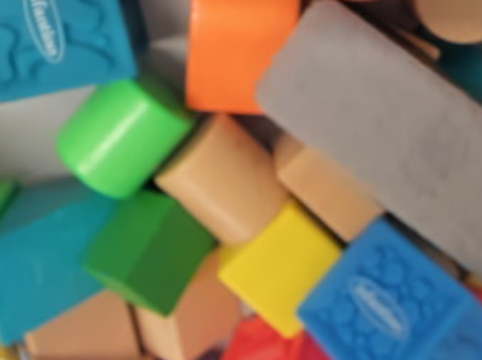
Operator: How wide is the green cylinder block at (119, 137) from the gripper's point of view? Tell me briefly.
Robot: About 5.0 centimeters.
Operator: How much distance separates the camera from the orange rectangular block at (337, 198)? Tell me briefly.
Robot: Approximately 29.2 centimeters.
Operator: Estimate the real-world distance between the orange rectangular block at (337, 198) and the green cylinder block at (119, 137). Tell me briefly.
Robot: Roughly 9.1 centimeters.
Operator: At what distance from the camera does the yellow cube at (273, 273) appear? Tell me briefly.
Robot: Depth: 30.1 centimeters.
